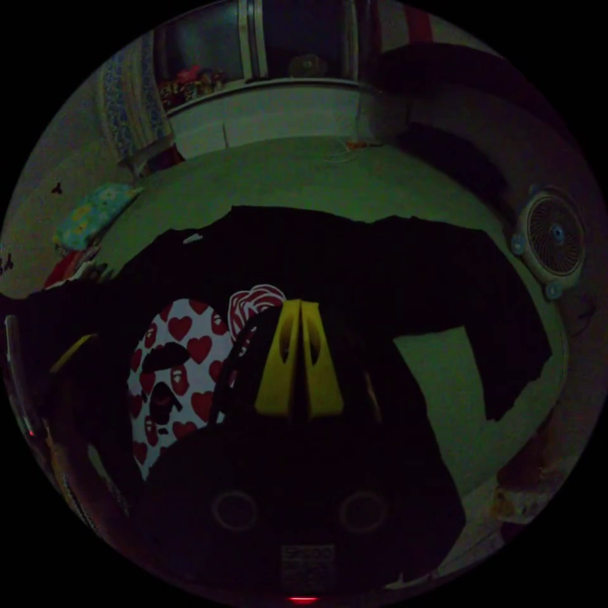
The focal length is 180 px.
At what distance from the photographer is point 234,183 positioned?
0.551 m

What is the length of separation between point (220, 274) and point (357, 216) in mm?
339

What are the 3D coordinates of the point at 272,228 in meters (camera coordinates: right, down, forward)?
(-0.075, -0.177, 0.357)

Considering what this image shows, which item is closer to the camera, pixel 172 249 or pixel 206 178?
pixel 172 249

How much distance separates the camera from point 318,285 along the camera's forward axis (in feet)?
0.947

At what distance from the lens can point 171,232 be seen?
1.242ft

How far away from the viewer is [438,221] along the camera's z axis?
347mm

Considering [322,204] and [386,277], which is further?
[322,204]

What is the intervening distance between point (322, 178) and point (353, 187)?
122mm

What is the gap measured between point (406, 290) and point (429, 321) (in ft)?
0.209

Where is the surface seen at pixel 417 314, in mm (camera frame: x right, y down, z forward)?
(177, 6, 250)

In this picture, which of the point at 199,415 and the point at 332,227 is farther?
the point at 332,227

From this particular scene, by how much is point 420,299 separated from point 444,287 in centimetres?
6.6

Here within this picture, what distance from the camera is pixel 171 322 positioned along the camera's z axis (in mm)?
279

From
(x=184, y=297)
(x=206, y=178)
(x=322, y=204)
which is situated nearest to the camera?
(x=184, y=297)

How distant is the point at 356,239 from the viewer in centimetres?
32.7

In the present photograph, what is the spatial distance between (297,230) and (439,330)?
0.327 m

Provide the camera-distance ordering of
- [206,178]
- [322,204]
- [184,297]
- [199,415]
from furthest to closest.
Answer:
[206,178] → [322,204] → [184,297] → [199,415]

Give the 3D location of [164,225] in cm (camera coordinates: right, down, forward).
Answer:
(-49.2, -29.2, 45.5)

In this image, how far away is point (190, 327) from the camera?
274 millimetres

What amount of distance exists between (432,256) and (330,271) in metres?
0.217

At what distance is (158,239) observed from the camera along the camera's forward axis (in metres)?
0.372

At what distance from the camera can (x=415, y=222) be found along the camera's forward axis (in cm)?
33.3
